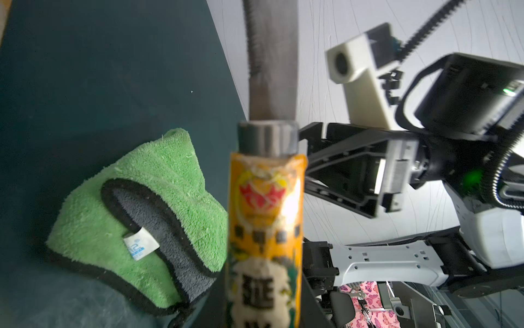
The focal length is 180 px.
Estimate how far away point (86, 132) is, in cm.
15.3
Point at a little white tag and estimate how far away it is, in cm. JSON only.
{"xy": [140, 244], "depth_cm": 13.7}
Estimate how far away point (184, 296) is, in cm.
15.8
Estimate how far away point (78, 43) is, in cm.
16.4
